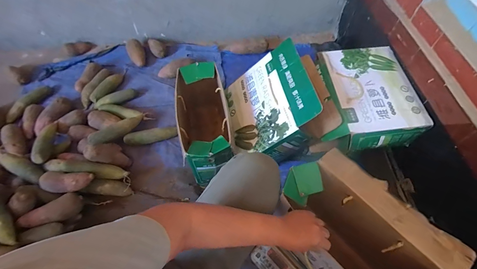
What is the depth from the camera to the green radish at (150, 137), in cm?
100.5
